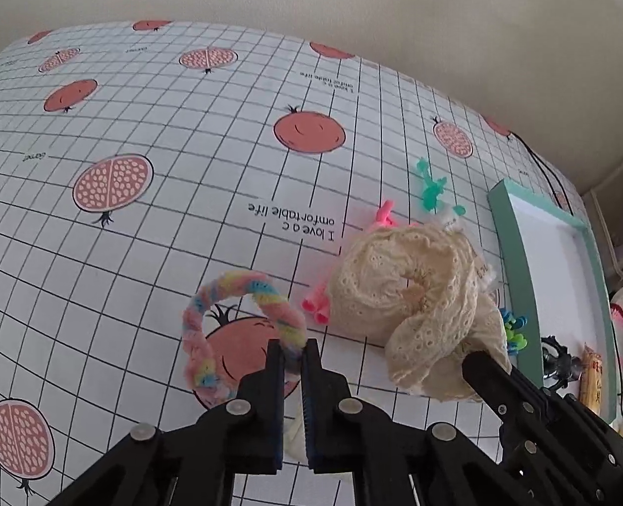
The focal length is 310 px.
Determine the distance from point (357, 175) to point (164, 348). Give it in meters. Number only.
0.209
What's the camera's distance to point (93, 179) in meters? Number only.
0.200
Give the 3D distance separating point (249, 31) and point (93, 179). Give it in meters. Number only.
0.324
between point (249, 31) and point (164, 348) which is further from camera
point (249, 31)
Point (277, 417) is how far from point (384, 128) in meters? Number only.
0.312
In this photo, does point (277, 417) lie less than 0.2m from the point the shot was taken from?
Yes.
